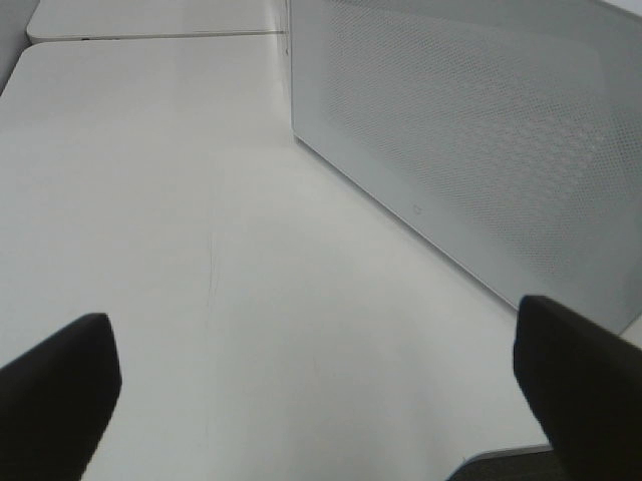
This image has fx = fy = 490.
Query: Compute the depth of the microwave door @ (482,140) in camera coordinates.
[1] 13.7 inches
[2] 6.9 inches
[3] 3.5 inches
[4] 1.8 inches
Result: [1] 13.7 inches
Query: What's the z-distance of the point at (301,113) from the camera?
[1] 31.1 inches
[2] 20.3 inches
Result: [2] 20.3 inches
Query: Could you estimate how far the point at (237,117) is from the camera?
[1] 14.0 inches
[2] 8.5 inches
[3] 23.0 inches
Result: [3] 23.0 inches
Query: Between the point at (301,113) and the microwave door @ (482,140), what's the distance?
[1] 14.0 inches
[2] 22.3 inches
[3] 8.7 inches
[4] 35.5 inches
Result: [3] 8.7 inches
